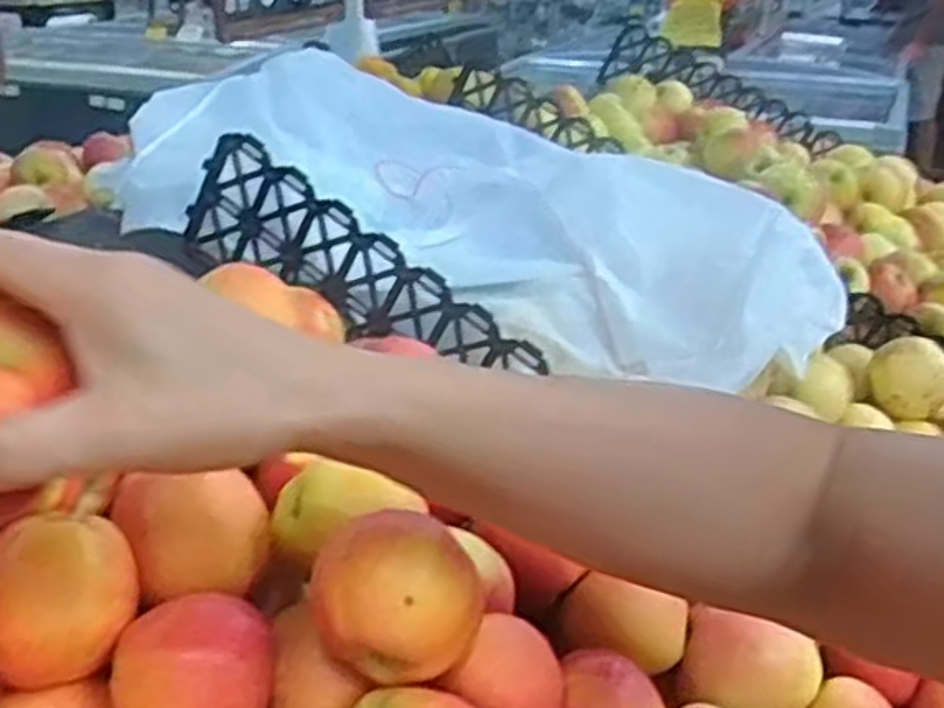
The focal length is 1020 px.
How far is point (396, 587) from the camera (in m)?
0.407
